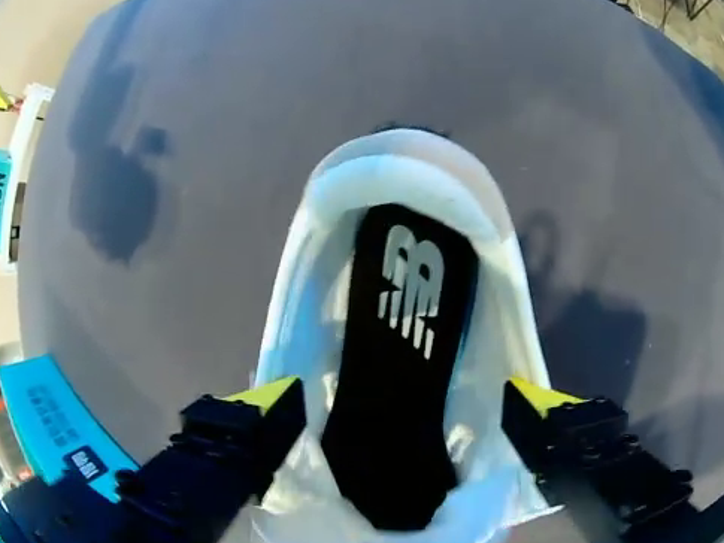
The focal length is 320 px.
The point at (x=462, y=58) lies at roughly 6.7 inches from the camera.
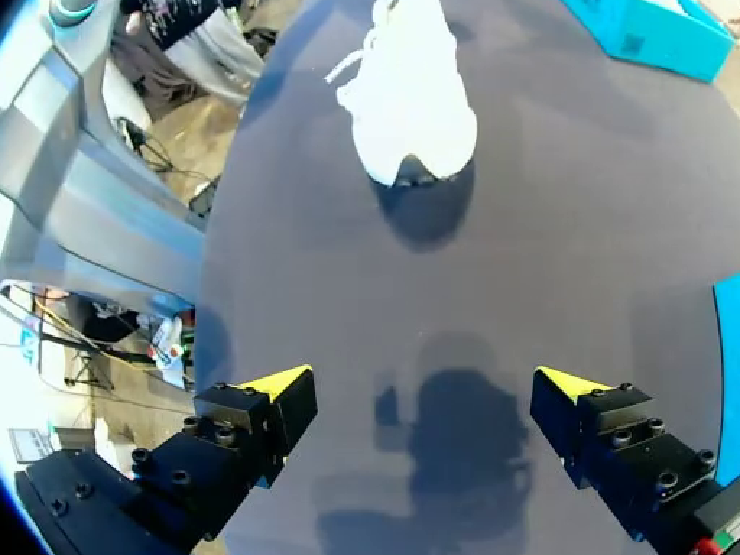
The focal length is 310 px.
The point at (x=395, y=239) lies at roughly 12.0 inches from the camera.
